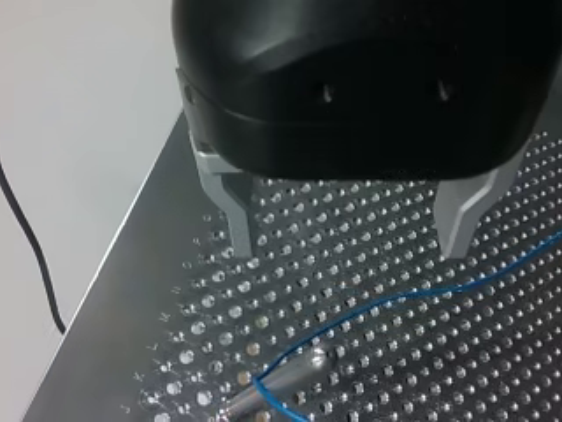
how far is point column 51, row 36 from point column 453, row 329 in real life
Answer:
0.412 m or so.
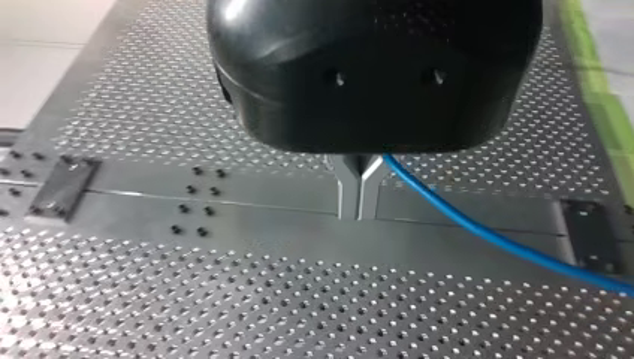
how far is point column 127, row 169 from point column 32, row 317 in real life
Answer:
0.203 m or so.
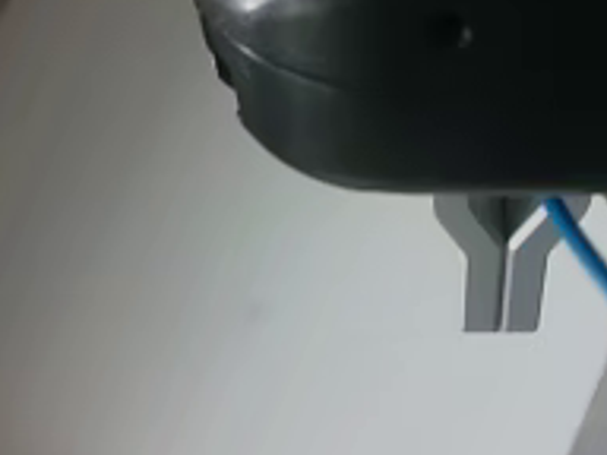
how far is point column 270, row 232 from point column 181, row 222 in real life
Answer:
0.203 m or so.
